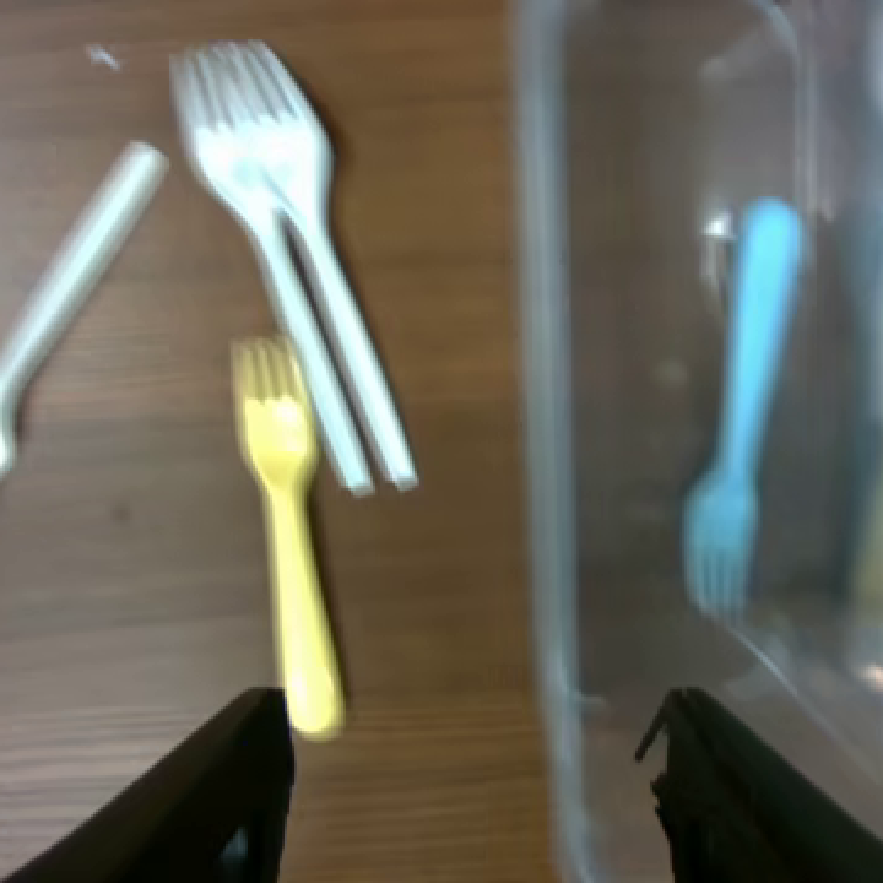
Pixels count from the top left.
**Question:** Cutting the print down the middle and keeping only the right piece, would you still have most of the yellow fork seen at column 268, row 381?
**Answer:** No

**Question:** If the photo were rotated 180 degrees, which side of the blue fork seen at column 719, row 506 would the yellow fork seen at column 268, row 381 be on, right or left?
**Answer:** Right

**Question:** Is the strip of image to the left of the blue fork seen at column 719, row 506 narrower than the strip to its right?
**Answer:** No

